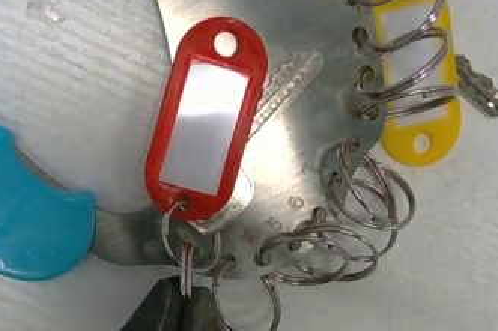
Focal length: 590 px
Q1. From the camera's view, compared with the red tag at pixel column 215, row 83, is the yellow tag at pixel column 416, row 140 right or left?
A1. Right

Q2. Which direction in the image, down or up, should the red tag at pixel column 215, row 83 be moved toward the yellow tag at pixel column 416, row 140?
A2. Down

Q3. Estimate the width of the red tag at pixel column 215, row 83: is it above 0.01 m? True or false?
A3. True

